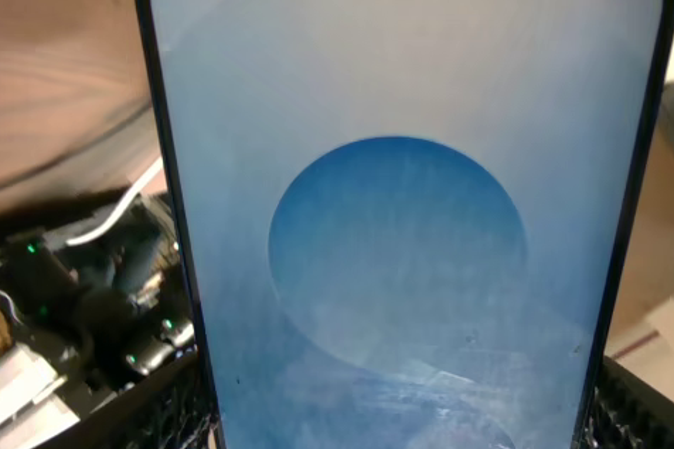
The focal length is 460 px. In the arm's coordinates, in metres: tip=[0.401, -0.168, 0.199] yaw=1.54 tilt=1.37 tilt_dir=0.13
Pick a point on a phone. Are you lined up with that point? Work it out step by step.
Phone: at (405, 102)
Spot straight below the gripper: (396, 378)
Error right in the image ≈ 0.036 m
Error up in the image ≈ 0.013 m
Image right, in the arm's axes = (cos(yaw), sin(yaw)) = (cos(1.54), sin(1.54)) = (0.031, 1.000)
Image up, in the arm's axes = (-sin(yaw), cos(yaw)) = (-1.000, 0.031)
Move = error right · image right + error up · image up = 0.036 · (0.031, 1.000) + 0.013 · (-1.000, 0.031) = (-0.012, 0.036) m
Goal = tip + move = (0.401, -0.168) + (-0.012, 0.036) = (0.389, -0.132) m
Length of the move = √((-0.012)² + 0.036²) = 0.038 m
Lined up (within 0.02 m)? 0.038 ≥ 0.02, so no
